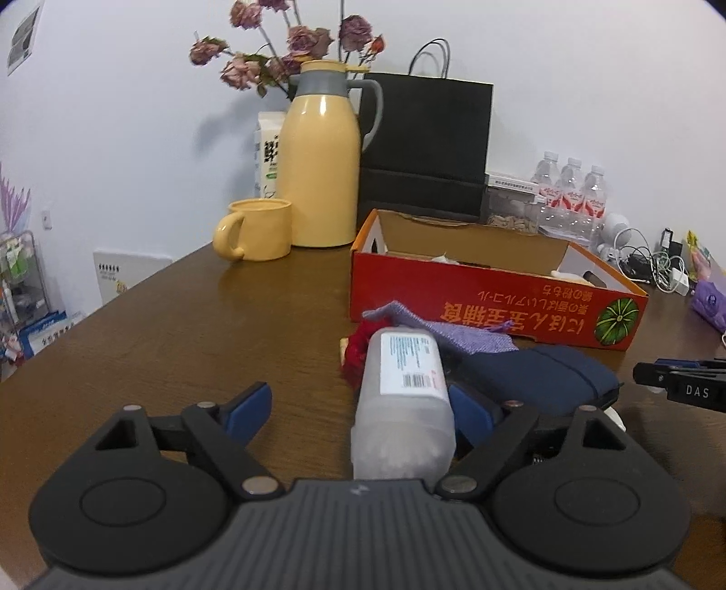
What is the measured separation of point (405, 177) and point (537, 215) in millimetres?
266

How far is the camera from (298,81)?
0.46m

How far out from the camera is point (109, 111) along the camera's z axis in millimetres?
736

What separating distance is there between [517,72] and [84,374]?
88.4cm

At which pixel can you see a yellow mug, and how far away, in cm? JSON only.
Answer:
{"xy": [256, 229], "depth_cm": 44.7}

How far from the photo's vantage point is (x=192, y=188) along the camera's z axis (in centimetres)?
80.7

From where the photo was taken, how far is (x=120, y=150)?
78.9 centimetres

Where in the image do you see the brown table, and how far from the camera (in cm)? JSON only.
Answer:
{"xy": [181, 344], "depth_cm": 26.7}

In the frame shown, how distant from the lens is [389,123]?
57.9 centimetres

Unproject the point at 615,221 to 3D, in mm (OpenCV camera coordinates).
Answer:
(581, -187, 597)

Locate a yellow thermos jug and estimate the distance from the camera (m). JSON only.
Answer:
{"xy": [320, 167], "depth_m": 0.484}

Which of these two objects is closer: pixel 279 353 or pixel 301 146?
pixel 279 353

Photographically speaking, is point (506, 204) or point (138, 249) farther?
point (138, 249)

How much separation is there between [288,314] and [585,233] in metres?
0.67

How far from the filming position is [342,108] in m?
0.47

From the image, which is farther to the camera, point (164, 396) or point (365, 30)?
point (365, 30)

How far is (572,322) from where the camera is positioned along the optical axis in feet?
0.96

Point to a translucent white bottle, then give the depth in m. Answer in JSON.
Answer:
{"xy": [403, 395], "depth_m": 0.132}

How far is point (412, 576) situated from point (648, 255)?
3.066ft

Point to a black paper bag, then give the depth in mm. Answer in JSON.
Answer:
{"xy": [426, 150], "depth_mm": 583}

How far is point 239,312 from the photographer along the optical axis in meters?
0.33

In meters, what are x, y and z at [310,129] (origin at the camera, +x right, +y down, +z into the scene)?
(-0.076, -0.262, 0.460)
